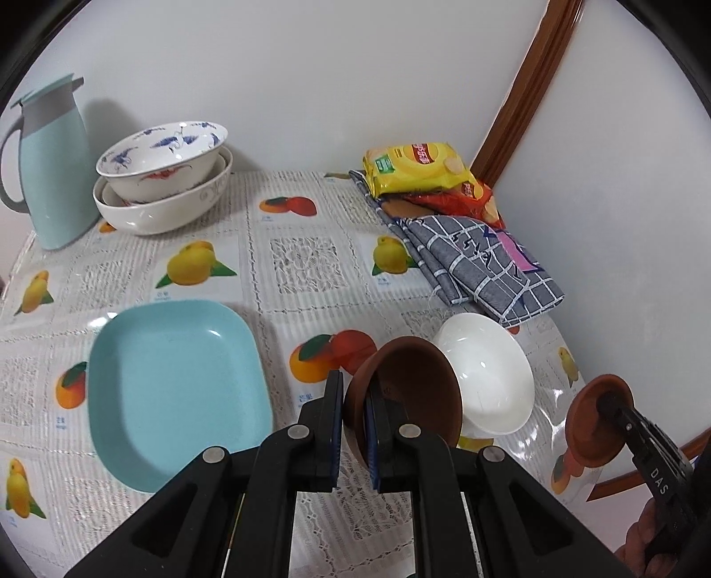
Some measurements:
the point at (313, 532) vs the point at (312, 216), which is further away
The point at (312, 216), I'd say.
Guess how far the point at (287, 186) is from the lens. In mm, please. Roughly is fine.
The point at (287, 186) sits about 403mm away.
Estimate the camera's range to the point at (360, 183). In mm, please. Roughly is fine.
Somewhere near 454mm.
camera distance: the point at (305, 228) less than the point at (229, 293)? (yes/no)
No
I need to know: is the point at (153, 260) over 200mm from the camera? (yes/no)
Yes
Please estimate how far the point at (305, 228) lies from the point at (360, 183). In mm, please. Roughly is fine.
About 178mm, straight-line.
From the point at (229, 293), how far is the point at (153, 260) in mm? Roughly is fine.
Looks like 110mm.
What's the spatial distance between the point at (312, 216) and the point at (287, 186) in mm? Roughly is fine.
I'd say 92mm.
